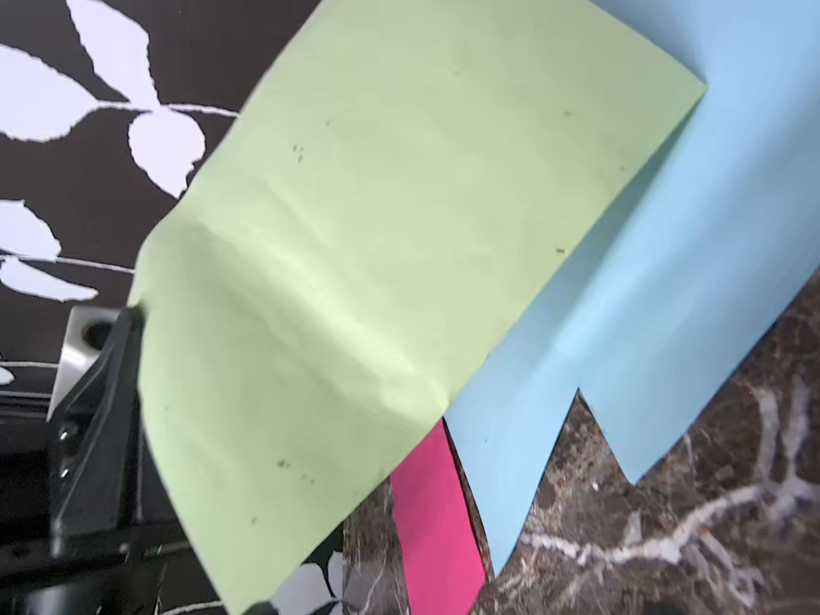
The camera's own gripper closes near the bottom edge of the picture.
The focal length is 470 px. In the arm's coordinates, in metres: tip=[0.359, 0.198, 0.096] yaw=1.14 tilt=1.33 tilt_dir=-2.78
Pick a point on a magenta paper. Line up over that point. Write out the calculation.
Magenta paper: pixel (442, 564)
Going straight down, the gripper lands at: (777, 586)
Error right in the image: about -0.254 m
Error up in the image: about -0.025 m (measured parallel to the ground, though from here the point appears above the landing spot)
Image right, in the arm's axes = (cos(yaw), sin(yaw)) = (cos(1.14), sin(1.14)) = (0.418, 0.909)
Image up, in the arm's axes = (-sin(yaw), cos(yaw)) = (-0.909, 0.418)
Move = error right * image right + error up * image up = -0.254 * (0.418, 0.909) + (-0.025) * (-0.909, 0.418) = (-0.083, -0.241) m
New position = tip + move = (0.359, 0.198) + (-0.083, -0.241) = (0.276, -0.043) m
Distance to move = sqrt((-0.083)^2 + (-0.241)^2) = 0.255 m
Already lined up (within 0.02 m)? 0.255 >= 0.02, so no
